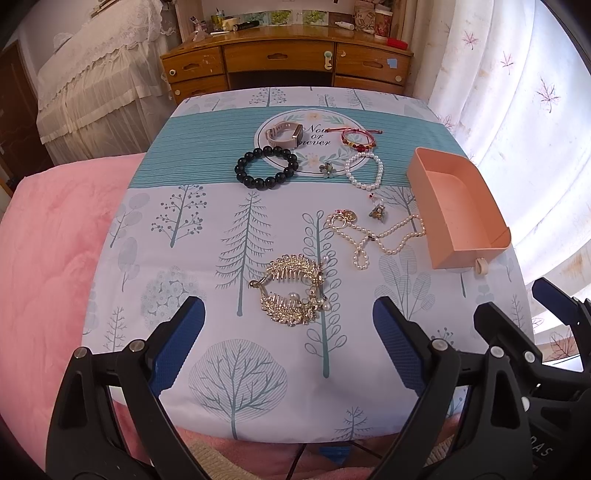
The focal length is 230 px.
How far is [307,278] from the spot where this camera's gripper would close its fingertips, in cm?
11.3

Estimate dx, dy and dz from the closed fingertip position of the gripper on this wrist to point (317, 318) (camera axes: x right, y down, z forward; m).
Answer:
(0.029, 0.054, 0.088)

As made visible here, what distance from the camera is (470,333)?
0.190m

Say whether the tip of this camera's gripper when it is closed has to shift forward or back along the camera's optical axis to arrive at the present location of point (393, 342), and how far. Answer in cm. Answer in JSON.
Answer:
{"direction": "back", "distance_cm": 4.4}

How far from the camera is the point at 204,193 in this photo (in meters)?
0.311

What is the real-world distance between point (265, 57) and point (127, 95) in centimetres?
75.9

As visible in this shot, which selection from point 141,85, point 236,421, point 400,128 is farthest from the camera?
point 141,85

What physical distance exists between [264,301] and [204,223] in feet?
0.429

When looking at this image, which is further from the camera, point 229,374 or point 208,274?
point 208,274

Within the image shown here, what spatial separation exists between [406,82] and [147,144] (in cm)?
146.4

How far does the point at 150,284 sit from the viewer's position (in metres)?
0.239

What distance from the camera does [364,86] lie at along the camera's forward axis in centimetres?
85.3

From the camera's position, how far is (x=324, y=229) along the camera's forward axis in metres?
0.273

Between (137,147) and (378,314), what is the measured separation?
5.093 feet

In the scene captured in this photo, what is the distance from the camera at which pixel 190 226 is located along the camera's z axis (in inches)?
11.10

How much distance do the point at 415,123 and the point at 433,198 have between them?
0.284 m

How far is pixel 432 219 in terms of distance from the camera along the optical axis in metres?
0.246

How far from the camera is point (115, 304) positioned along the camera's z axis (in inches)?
8.79

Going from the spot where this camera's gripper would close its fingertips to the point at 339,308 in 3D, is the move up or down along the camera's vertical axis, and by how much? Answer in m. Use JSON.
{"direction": "down", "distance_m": 0.045}

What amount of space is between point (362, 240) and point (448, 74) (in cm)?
70.5

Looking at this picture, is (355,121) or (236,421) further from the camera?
(355,121)

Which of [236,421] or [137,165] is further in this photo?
[137,165]

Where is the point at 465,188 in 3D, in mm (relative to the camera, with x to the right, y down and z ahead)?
(309, -76, 304)

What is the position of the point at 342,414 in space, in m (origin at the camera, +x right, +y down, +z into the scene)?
(0.051, 0.177, 0.163)

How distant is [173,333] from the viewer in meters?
0.079

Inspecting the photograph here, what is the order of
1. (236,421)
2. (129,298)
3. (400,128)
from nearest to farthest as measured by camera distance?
(236,421) → (129,298) → (400,128)

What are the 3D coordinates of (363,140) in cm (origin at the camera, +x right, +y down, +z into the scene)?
(13.2, -16.4, 36.7)
